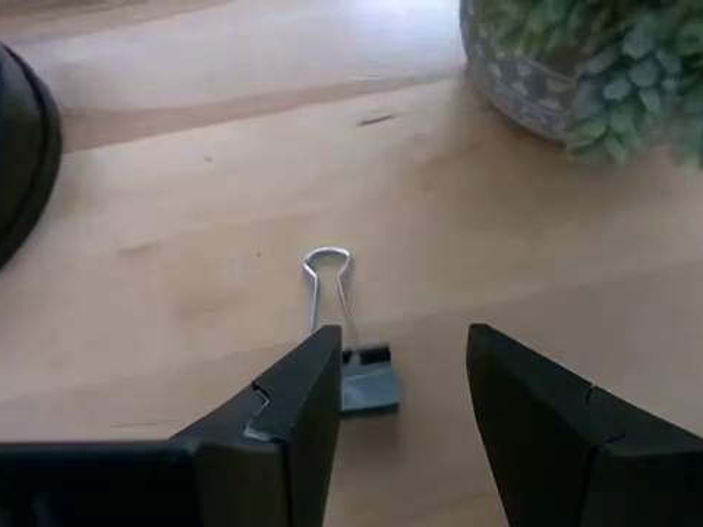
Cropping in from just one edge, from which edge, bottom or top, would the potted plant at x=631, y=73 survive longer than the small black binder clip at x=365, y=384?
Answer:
Bottom
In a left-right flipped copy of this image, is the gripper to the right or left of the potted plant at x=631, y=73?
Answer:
Right
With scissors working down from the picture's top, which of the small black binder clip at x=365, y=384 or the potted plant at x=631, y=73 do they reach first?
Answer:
The potted plant
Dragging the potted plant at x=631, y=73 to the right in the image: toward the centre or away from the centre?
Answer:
Away from the centre
